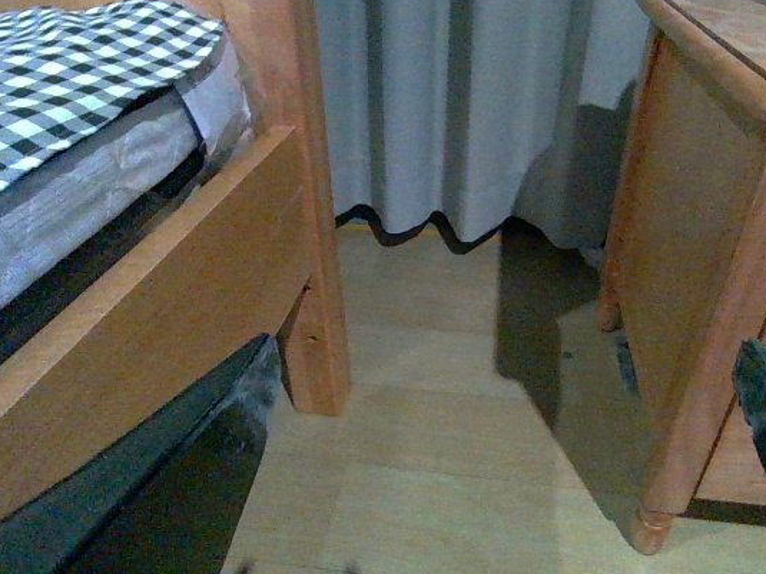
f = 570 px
What is the fingertip distance to the black-and-white checked cover at pixel <82, 75>? No need to be exact.
Answer:
about 348 millimetres
